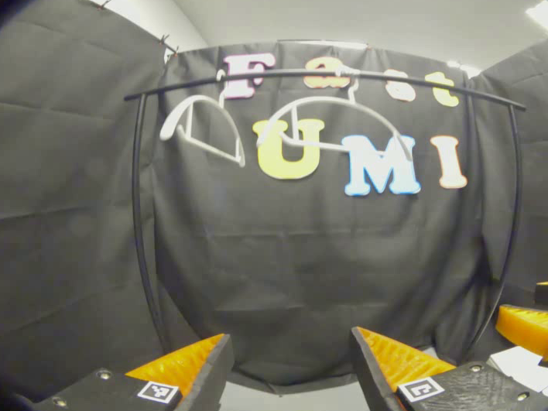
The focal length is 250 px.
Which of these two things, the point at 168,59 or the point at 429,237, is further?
the point at 168,59

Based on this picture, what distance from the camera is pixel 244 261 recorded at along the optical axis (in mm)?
1020

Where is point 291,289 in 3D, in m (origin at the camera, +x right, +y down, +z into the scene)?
(0.070, 0.399, 0.986)

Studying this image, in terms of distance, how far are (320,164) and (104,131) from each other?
3.159 feet

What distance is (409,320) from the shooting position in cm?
98.4

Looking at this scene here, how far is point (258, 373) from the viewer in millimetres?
984

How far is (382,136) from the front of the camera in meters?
1.00

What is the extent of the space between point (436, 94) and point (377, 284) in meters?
1.11

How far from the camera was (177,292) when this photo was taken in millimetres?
1051

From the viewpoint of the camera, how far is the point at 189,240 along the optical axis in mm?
1061

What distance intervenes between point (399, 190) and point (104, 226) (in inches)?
50.24

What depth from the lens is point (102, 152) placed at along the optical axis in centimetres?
84.3

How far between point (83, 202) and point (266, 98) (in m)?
0.96

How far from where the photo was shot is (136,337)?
0.84 metres

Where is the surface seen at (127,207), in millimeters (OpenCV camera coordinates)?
(-666, 6, 984)

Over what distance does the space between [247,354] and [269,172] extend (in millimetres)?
996

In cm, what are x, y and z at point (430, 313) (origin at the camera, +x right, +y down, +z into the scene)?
(78.5, 62.1, 95.9)

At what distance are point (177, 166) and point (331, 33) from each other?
8.237 ft

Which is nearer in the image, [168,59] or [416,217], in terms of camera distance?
[416,217]

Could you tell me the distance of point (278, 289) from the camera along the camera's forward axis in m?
0.99
